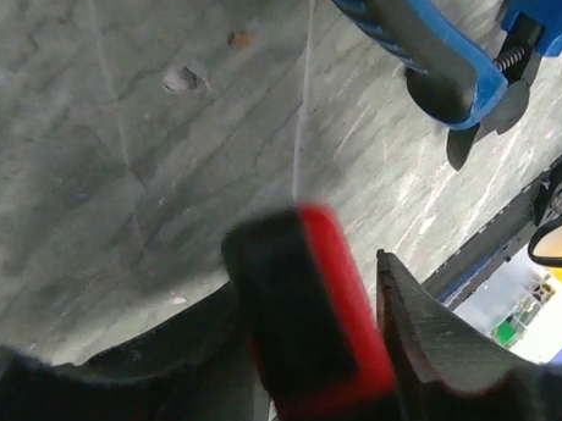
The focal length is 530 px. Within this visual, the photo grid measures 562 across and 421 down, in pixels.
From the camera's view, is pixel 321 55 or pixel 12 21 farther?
pixel 321 55

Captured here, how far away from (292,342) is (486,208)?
204 mm

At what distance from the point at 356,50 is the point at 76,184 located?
0.06 meters

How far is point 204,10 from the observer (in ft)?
0.28

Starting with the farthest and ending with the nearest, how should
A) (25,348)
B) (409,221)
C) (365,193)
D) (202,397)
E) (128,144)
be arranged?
1. (409,221)
2. (365,193)
3. (25,348)
4. (128,144)
5. (202,397)

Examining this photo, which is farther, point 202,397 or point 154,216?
point 154,216

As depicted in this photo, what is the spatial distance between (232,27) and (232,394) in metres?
0.06

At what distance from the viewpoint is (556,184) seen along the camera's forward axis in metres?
0.31

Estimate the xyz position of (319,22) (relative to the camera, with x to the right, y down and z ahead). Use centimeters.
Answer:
(0.8, -3.7, 10.3)

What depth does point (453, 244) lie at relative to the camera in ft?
0.92

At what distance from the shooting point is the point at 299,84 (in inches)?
4.42

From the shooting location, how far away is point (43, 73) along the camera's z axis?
0.08 meters

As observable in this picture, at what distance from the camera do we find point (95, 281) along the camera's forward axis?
4.58 inches

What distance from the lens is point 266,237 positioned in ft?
0.36

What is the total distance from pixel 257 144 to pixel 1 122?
5.1cm

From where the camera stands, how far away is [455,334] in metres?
0.08

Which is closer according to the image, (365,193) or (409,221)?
(365,193)

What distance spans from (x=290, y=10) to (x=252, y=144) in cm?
3.1

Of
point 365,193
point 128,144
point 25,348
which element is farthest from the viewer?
point 365,193

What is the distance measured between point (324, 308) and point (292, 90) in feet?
0.15

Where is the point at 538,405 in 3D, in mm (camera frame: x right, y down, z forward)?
(16, 12, 31)

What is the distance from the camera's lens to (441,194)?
0.21 m

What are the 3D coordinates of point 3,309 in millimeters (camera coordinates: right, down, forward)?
(-51, 18, 106)
